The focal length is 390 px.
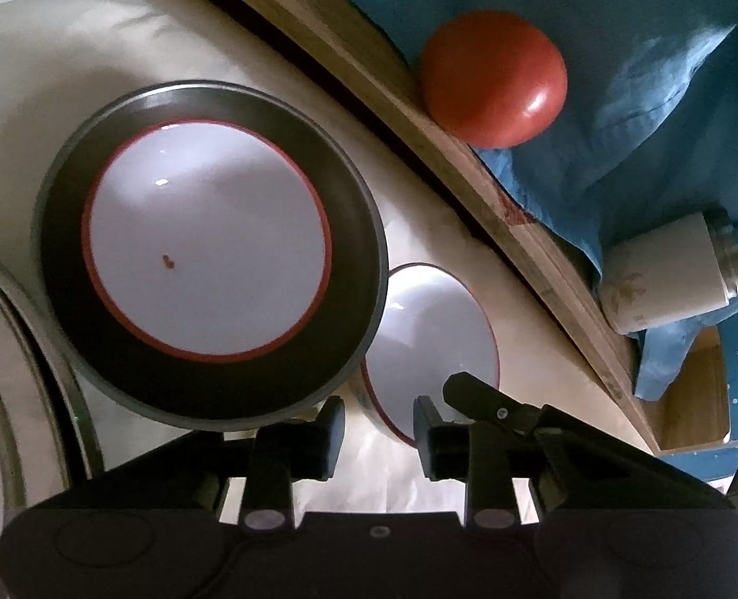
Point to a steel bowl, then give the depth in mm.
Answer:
(62,244), 89 mm

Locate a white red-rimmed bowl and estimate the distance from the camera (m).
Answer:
(208, 239), 0.133 m

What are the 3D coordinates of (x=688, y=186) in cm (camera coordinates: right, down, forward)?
(21.1, -7.8, 18.8)

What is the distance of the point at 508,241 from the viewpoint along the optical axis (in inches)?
7.57

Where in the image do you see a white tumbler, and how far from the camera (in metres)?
(674,270), 0.190 metres

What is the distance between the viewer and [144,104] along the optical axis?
10.8 cm

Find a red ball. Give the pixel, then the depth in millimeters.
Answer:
(494, 77), 138 millimeters

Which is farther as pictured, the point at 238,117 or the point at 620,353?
the point at 620,353

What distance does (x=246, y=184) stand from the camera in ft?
0.451

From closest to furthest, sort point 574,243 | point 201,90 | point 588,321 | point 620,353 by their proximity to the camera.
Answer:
point 201,90 → point 574,243 → point 588,321 → point 620,353

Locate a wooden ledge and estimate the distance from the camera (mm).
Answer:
[354, 57], 156 mm

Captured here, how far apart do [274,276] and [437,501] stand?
0.147 meters

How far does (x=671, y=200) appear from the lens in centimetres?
20.1

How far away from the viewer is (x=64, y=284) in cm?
8.7

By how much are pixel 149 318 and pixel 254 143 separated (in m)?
0.073

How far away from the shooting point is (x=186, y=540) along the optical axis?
49 mm

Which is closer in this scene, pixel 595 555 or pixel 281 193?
pixel 595 555

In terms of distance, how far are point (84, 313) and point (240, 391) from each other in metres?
0.054

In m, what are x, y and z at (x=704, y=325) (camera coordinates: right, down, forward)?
(0.283, 0.019, 0.242)

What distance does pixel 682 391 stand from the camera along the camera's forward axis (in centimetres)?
28.1

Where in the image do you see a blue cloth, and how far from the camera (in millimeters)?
(638,83), 145 millimeters

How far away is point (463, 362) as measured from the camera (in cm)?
18.8

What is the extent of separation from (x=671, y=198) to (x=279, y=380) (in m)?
0.264
